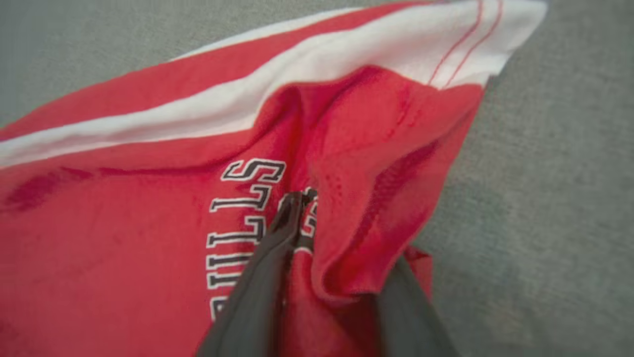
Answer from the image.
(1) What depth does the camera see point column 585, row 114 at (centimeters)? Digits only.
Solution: 7.8
